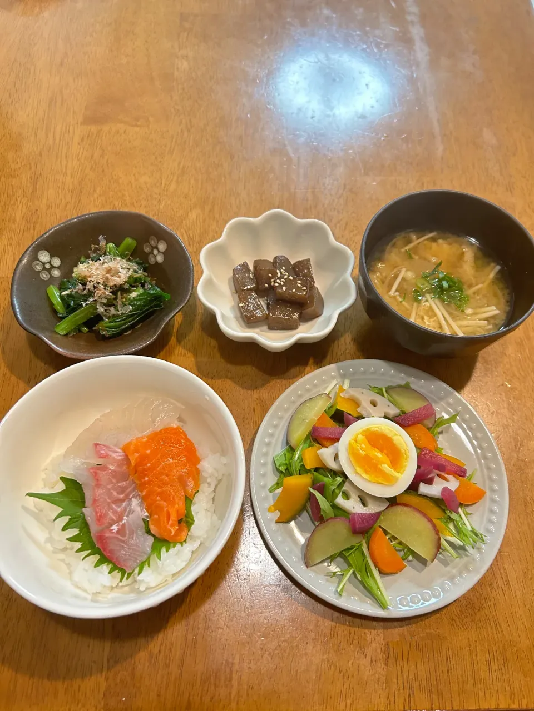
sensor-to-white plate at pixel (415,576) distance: 34 centimeters
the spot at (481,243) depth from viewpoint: 41 centimeters
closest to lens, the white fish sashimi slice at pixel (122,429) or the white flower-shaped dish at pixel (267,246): The white fish sashimi slice
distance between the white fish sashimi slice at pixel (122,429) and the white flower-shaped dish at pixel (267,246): 18 centimeters
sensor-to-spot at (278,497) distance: 35 centimeters
